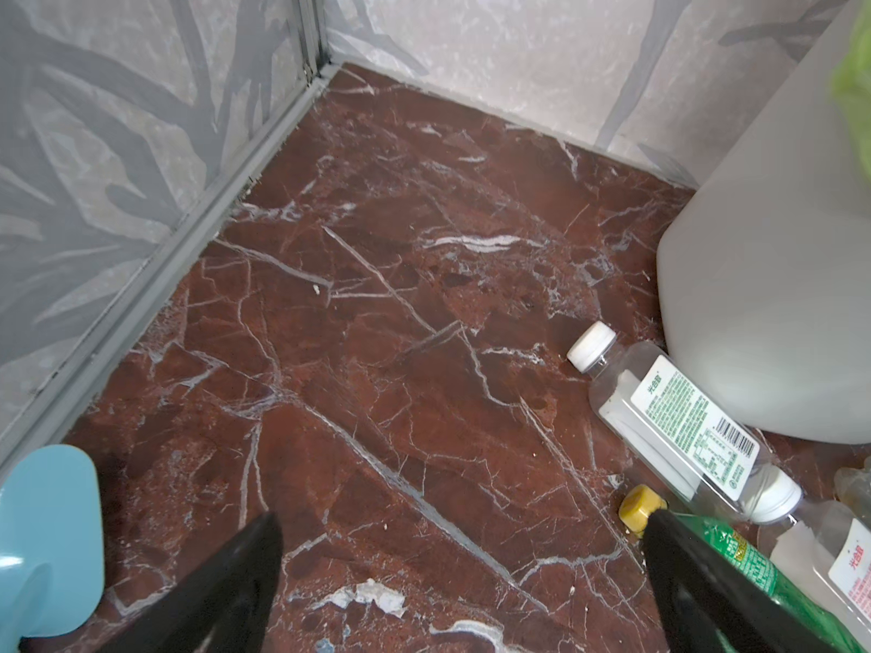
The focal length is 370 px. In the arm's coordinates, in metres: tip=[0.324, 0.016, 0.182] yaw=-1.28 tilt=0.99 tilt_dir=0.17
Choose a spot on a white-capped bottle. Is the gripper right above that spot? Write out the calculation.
White-capped bottle: at (678, 418)
Spot straight below the gripper: (410, 544)
Error right in the image: about 0.187 m
Error up in the image: about 0.074 m
Image right, in the arm's axes = (cos(yaw), sin(yaw)) = (cos(-1.28), sin(-1.28)) = (0.287, -0.958)
Image up, in the arm's axes = (-sin(yaw), cos(yaw)) = (0.958, 0.287)
Move = error right * image right + error up * image up = 0.187 * (0.287, -0.958) + 0.074 * (0.958, 0.287) = (0.125, -0.158) m
Goal = tip + move = (0.324, 0.016) + (0.125, -0.158) = (0.449, -0.142) m
Distance to move = sqrt(0.125^2 + (-0.158)^2) = 0.201 m
Lined up (within 0.02 m)? 0.201 >= 0.02, so no
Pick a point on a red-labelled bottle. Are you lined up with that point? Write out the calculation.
Red-labelled bottle: at (870, 583)
Spot straight below the gripper: (410, 544)
Error right in the image: about 0.293 m
Error up in the image: about -0.023 m
Image right, in the arm's axes = (cos(yaw), sin(yaw)) = (cos(-1.28), sin(-1.28)) = (0.287, -0.958)
Image up, in the arm's axes = (-sin(yaw), cos(yaw)) = (0.958, 0.287)
Move = error right * image right + error up * image up = 0.293 * (0.287, -0.958) + (-0.023) * (0.958, 0.287) = (0.062, -0.287) m
Goal = tip + move = (0.324, 0.016) + (0.062, -0.287) = (0.386, -0.271) m
Distance to move = sqrt(0.062^2 + (-0.287)^2) = 0.294 m
Lined up (within 0.02 m)? 0.294 >= 0.02, so no
